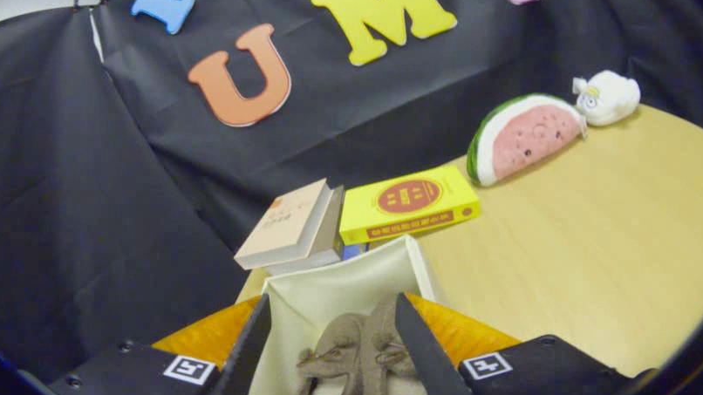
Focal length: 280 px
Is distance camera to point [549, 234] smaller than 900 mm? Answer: Yes.
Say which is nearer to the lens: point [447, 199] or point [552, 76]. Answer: Point [447, 199].
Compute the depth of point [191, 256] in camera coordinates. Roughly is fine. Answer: 875 mm.
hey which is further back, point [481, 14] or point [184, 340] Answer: Point [481, 14].
